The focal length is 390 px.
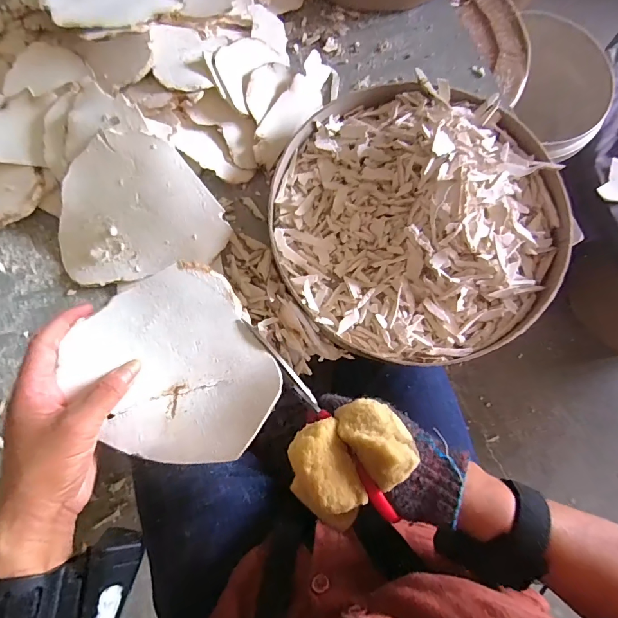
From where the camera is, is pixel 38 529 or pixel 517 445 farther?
pixel 517 445

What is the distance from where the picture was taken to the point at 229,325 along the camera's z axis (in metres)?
0.314

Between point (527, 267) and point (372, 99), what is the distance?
0.834ft

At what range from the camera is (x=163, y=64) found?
408 mm

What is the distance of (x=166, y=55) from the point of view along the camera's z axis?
0.410 meters

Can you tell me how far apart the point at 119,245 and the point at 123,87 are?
165 mm

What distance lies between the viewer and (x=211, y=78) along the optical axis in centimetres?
41.3

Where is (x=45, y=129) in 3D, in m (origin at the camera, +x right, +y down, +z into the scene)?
(-0.271, -0.185, 0.408)

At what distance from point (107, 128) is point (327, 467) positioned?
1.268ft

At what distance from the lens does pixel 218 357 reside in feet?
1.028

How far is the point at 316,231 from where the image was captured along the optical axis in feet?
1.350

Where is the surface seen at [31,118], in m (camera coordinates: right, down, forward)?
(-0.284, -0.196, 0.408)

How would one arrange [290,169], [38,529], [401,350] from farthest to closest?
[290,169], [401,350], [38,529]

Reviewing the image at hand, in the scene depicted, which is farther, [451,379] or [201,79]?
[451,379]

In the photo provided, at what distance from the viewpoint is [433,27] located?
48.5cm

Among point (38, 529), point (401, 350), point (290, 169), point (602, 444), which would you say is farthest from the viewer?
point (602, 444)

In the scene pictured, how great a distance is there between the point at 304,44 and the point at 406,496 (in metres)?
0.515

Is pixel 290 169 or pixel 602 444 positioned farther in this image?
pixel 602 444

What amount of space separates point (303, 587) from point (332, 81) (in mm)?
523

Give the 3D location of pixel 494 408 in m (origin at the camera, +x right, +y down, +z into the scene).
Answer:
(0.428, 0.230, 0.886)

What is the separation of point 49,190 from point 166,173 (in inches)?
5.16

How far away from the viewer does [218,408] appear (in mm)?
297

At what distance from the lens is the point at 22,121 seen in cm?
40.9
